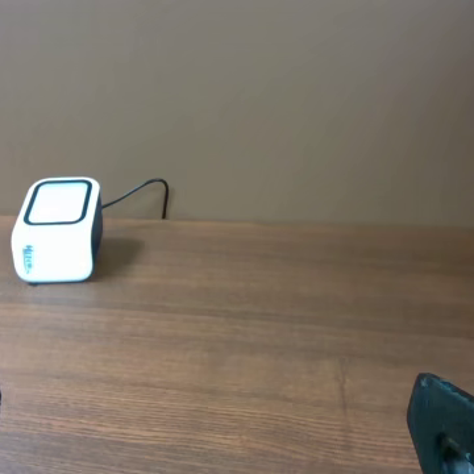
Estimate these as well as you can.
Counting only the direction the gripper points, the small white box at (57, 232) is ahead of the jaw tips by thirty-six centimetres.
Measured against the claw, the small white box lies left.
